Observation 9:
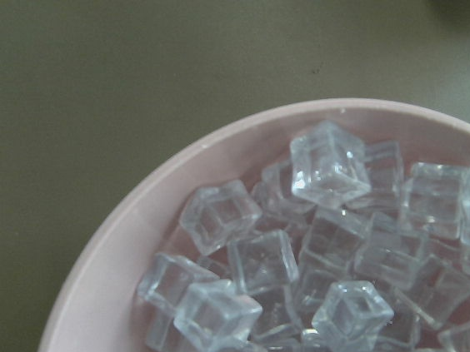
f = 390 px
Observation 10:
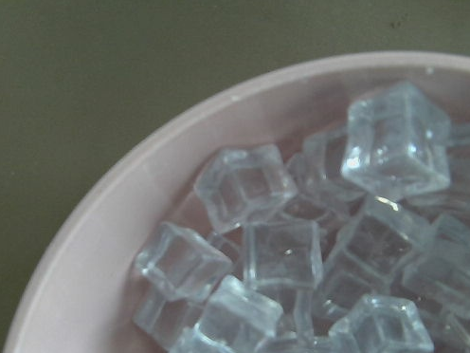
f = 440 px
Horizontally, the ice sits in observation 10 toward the right.
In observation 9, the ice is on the right.
